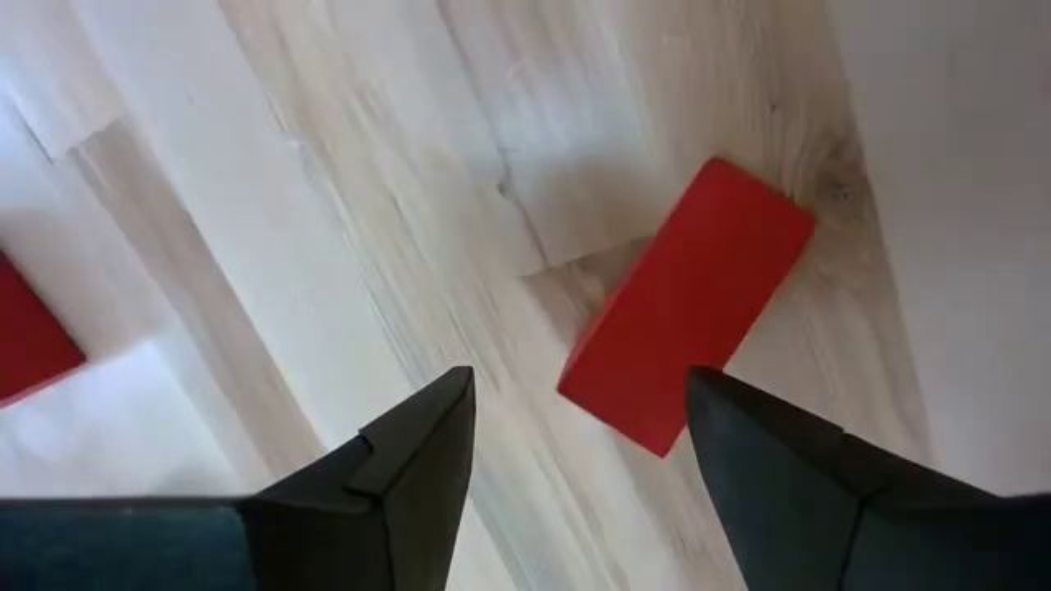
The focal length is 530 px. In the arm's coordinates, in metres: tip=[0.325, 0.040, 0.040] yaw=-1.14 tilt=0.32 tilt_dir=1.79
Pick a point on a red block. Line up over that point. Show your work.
Red block: at (687, 304)
Going straight down, the gripper lands at: (590, 371)
Gap right in the image ≈ 0.020 m
Gap up in the image ≈ 0.015 m
Image right, in the arm's axes = (cos(yaw), sin(yaw)) = (cos(-1.14), sin(-1.14)) = (0.418, -0.909)
Image up, in the arm's axes = (-sin(yaw), cos(yaw)) = (0.909, 0.418)
Move = gap right × image right + gap up × image up = 0.020 × (0.418, -0.909) + 0.015 × (0.909, 0.418) = (0.022, -0.012) m
Goal = tip + move = (0.325, 0.040) + (0.022, -0.012) = (0.347, 0.028) m
Length of the move = √(0.022² + (-0.012)²) = 0.025 m
Already lined up (within 0.02 m)? 0.025 ≥ 0.02, so no
